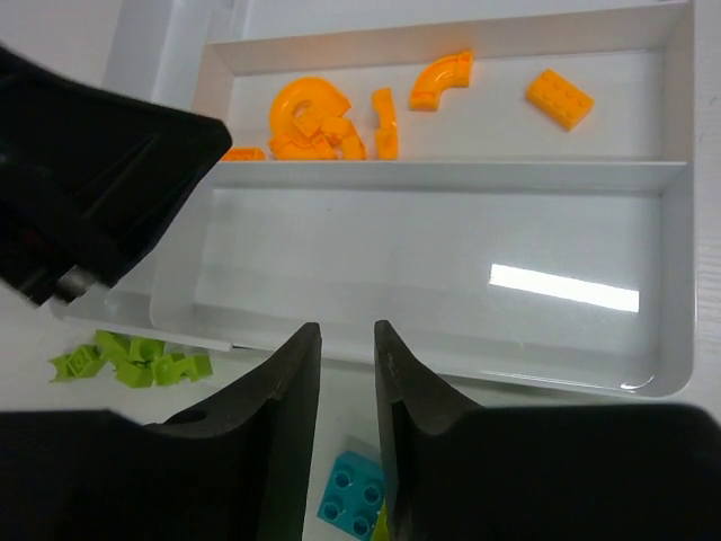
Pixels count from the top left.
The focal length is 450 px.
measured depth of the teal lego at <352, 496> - 8.6 inches
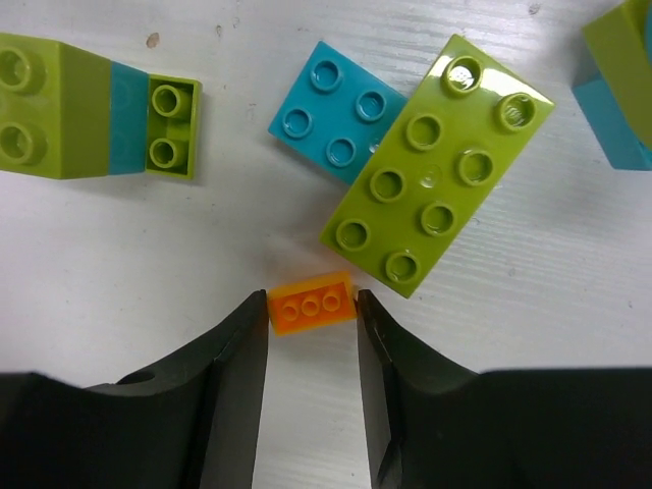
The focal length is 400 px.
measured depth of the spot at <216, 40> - 5.5 inches
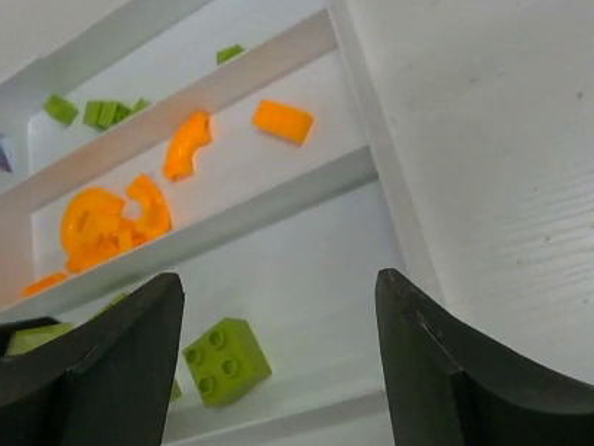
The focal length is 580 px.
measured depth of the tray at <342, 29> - 11.3 inches
